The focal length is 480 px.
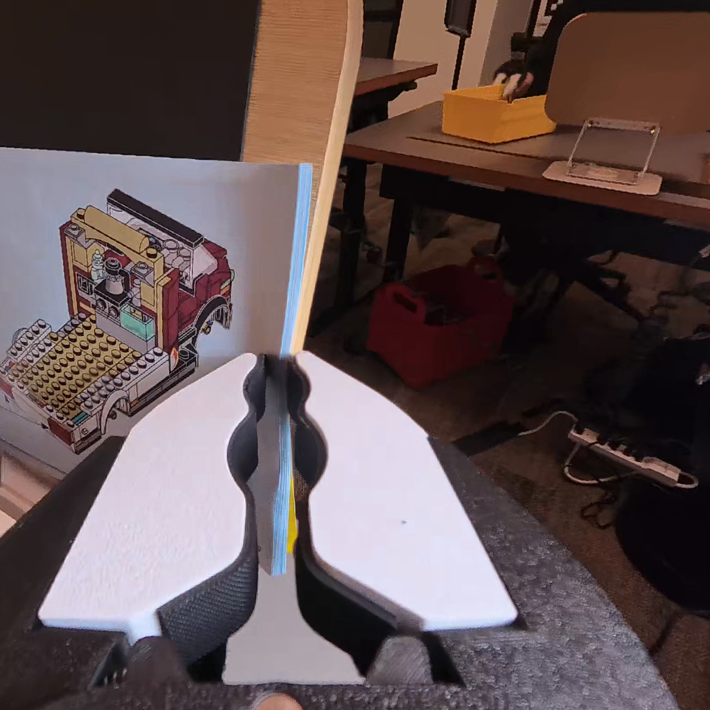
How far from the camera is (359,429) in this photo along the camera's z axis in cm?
9.8

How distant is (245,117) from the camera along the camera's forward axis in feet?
0.428

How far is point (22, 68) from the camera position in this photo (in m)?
0.146

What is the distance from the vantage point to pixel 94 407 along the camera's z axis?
0.535ft

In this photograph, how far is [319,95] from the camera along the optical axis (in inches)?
4.91

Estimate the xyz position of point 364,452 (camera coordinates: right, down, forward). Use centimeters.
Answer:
(0.1, 1.9, 9.2)

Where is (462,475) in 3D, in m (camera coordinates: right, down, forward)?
(0.018, 0.022, 0.089)

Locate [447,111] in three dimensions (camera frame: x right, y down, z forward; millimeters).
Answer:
(237, -663, 1436)

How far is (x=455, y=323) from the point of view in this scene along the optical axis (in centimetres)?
159.5

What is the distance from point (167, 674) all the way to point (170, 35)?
5.92 inches

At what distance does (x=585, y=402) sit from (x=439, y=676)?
5.857 feet

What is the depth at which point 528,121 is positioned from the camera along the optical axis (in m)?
1.472

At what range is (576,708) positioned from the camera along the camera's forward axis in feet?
0.185

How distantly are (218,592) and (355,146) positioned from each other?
1441 mm

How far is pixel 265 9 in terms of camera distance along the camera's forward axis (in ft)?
0.405
